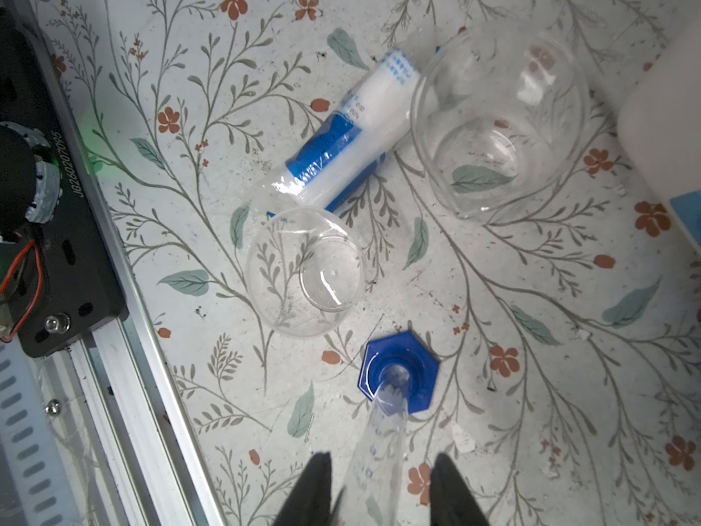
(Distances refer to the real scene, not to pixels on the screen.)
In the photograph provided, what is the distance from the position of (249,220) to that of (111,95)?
0.123m

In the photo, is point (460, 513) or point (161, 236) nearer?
point (460, 513)

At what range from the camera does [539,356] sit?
0.169 m

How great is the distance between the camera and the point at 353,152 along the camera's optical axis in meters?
0.168

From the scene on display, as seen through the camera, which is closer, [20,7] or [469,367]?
[469,367]

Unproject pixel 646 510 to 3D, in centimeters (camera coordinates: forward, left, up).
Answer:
(15.4, -14.1, -11.0)

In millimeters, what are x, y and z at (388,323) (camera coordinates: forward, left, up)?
(190, -21, -31)

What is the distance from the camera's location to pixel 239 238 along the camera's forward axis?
21.5 centimetres

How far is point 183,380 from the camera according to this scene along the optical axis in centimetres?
21.9

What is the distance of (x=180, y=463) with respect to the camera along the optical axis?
0.717 ft

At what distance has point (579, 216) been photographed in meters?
0.167

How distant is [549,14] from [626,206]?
100 millimetres

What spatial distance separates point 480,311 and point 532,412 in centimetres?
5.4

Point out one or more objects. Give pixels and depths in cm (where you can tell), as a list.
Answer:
- bench (605,346): 16.2 cm
- measuring cylinder (382,427)
- small round flask (303,272): 20.3 cm

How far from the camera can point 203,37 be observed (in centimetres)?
22.7

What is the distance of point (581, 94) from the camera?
0.169 meters

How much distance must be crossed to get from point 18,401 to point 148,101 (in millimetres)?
199
